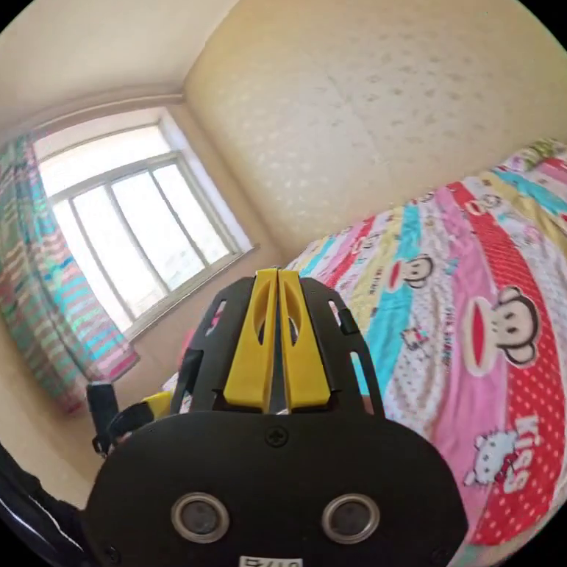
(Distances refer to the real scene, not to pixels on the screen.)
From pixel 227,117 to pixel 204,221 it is 120.0 centimetres.
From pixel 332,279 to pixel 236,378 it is 98.1 centimetres.
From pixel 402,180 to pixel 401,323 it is 131.9 centimetres.
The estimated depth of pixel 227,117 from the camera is 173.5 centimetres.
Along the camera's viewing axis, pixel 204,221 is 213.3 centimetres out.
